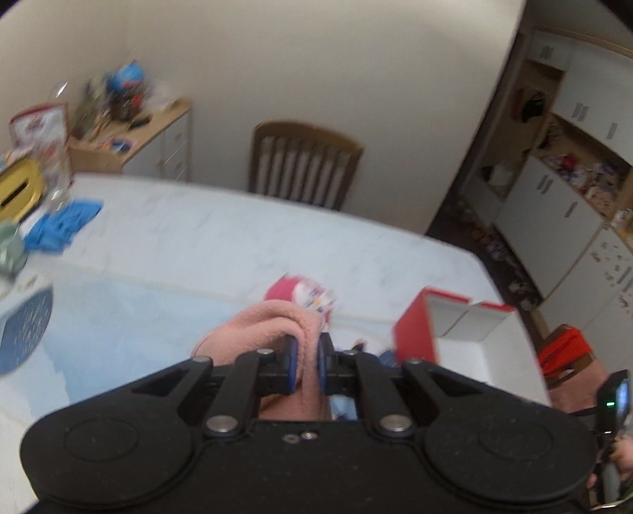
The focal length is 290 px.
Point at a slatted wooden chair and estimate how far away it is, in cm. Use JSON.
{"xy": [303, 166], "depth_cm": 125.3}
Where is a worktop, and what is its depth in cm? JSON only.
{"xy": [222, 233], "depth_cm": 55.5}
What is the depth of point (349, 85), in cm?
103.9
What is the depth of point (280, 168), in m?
1.229
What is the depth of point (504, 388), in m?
0.402
